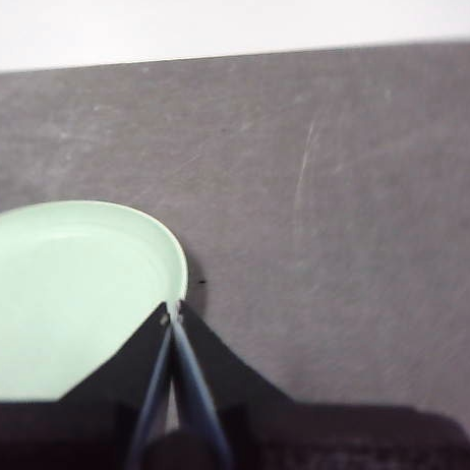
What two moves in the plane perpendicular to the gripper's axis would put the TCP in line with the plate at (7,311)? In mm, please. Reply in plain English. In the gripper's own frame, pointing the fingers straight at the plate at (7,311) calls for a shift of 109 millimeters to the left and 92 millimeters down.
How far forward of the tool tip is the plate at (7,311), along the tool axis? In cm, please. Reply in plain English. Moving straight along its axis, the tool tip reaches the level of the plate at (7,311) after 14.8 centimeters.
